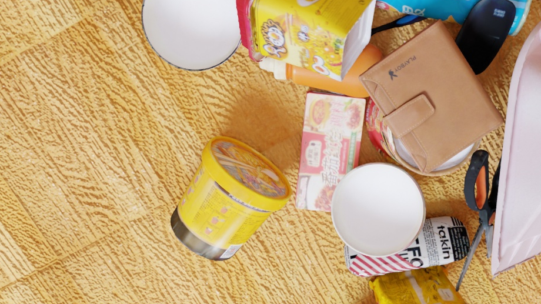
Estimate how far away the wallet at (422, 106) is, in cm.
57.2
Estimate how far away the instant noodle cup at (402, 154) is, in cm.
64.7
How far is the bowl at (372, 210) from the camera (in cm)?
66.7
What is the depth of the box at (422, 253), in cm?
71.8
